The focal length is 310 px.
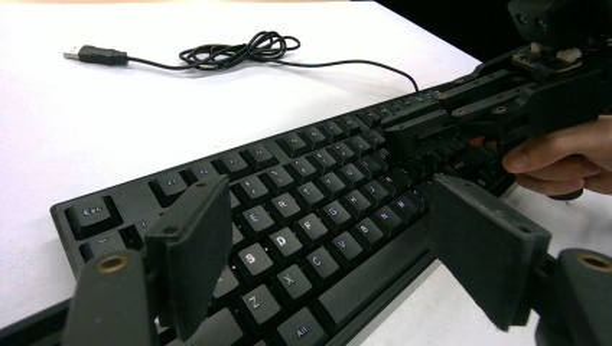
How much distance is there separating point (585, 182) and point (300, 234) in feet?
0.678

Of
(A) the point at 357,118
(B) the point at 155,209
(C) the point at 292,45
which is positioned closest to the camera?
(B) the point at 155,209

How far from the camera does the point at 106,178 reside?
0.608 ft

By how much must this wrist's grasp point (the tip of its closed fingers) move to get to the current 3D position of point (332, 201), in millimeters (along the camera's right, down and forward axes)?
(7, 10, 82)

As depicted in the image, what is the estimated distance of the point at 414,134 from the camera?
0.206m

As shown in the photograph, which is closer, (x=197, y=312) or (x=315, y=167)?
(x=197, y=312)

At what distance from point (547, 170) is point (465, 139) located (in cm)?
6.4

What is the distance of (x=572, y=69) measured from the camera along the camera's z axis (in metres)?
0.171

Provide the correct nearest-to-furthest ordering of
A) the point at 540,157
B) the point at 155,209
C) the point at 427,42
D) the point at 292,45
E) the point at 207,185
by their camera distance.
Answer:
the point at 207,185 < the point at 155,209 < the point at 540,157 < the point at 292,45 < the point at 427,42

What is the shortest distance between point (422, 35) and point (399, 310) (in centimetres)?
51.4

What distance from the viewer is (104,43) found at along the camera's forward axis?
11.22 inches

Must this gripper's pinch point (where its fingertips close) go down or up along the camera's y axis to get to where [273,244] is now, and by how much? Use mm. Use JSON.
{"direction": "down", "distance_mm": 29}

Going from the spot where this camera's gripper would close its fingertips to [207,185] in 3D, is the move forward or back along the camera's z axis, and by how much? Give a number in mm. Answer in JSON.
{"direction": "back", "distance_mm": 21}

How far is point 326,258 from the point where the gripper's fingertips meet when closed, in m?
0.061

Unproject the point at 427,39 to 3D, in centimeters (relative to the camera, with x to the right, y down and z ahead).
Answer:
(21.0, -23.1, 53.7)

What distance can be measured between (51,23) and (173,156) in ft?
0.678

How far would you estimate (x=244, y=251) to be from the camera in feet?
0.500

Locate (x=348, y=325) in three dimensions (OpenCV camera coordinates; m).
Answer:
(0.020, 0.072, 0.147)

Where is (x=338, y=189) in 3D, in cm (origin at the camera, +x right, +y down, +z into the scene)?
(2.0, 1.0, 19.7)

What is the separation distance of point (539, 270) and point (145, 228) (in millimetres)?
149

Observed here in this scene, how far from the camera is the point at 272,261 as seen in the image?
157 millimetres

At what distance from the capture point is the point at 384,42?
1.542 feet

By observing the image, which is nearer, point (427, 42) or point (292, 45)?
point (292, 45)

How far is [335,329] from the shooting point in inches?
5.56

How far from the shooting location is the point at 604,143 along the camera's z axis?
0.182 meters

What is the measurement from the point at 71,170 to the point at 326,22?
0.404 metres

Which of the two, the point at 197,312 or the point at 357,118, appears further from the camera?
the point at 357,118
